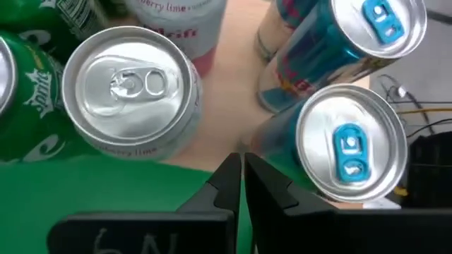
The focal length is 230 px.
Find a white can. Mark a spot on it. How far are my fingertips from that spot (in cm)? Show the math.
Where the fingertips would meet: pixel (247, 164), depth: about 10.9 cm
White can: pixel (132, 91), depth: about 9.9 cm
Forward = object depth - fingertip depth = 9.9 - 10.9 = -1.0 cm
Right of the fingertips: about -5.0 cm
Down from the fingertips: about -3.3 cm
Distance = sqrt(forward^2 + right^2 + down^2) = sqrt((-1.0)^2 + (-5.0)^2 + (-3.3)^2) = 6.1 cm
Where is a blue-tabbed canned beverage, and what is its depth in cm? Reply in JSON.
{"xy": [355, 34], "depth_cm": 10.8}
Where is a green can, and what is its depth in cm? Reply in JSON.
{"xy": [39, 137], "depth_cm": 11.0}
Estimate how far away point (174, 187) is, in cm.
33.5
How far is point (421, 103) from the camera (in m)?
1.443
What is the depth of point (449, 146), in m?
1.174
